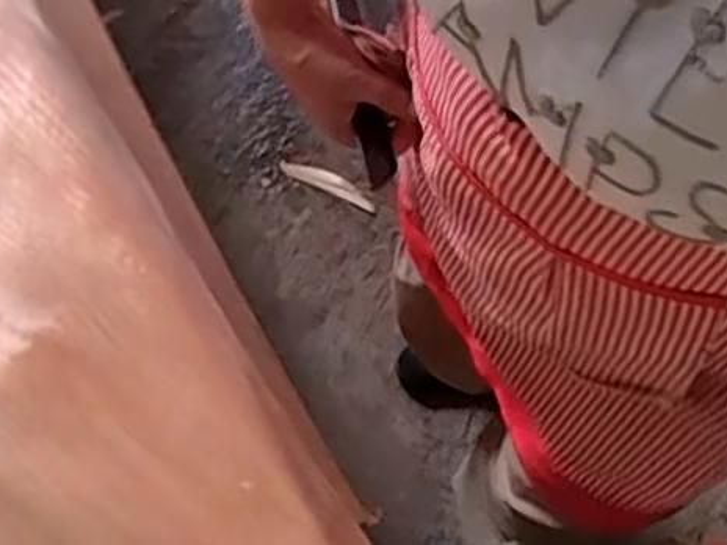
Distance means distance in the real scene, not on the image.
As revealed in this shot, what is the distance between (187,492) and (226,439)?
0.140 feet

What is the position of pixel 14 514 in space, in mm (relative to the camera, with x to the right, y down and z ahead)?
(-220, 153, 586)

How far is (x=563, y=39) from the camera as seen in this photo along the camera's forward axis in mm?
278

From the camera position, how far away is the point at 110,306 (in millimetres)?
645

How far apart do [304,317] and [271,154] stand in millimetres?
273

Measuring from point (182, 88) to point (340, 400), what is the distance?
1.885ft

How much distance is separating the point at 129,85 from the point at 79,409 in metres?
0.668

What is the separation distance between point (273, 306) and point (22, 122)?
73.8 cm

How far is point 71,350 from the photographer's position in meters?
0.635

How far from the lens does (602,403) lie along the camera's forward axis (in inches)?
23.42

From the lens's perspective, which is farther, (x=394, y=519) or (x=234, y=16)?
(x=234, y=16)

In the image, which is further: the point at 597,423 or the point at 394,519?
the point at 394,519

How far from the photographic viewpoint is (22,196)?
66.8 centimetres

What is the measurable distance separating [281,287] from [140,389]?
789 mm

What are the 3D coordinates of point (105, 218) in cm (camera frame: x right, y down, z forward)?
(-18.4, -3.9, 66.0)

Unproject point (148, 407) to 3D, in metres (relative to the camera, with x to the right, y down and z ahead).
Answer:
(-0.146, 0.092, 0.625)

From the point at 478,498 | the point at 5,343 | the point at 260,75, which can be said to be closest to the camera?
the point at 5,343

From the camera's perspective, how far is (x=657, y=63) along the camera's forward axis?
25.7 centimetres

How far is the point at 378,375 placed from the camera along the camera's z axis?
1369 mm

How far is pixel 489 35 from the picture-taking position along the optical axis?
30.5 centimetres

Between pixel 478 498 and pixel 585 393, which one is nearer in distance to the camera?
pixel 585 393

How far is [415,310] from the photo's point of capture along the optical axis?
0.936 metres

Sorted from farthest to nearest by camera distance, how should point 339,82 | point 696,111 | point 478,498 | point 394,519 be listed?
point 394,519
point 478,498
point 339,82
point 696,111
